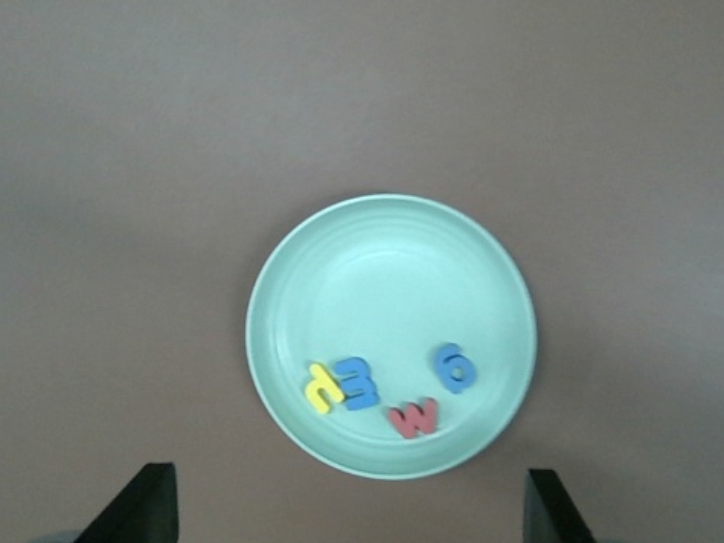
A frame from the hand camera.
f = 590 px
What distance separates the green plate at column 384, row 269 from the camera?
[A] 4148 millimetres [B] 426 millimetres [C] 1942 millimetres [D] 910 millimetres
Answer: [B]
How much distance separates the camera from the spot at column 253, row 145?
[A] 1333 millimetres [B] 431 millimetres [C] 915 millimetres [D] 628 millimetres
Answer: [B]
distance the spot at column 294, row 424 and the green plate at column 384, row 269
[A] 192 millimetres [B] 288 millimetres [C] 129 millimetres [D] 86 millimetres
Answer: [C]
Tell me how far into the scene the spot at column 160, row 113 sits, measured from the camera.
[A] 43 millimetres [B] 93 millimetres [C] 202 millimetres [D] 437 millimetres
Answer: [D]
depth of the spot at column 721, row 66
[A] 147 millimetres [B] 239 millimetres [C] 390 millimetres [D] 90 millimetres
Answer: [C]
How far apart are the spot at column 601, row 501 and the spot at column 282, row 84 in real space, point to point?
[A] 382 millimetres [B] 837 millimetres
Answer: [A]
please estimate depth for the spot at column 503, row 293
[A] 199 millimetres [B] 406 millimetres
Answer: [B]
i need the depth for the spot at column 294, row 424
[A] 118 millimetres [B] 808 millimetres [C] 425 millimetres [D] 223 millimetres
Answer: [C]
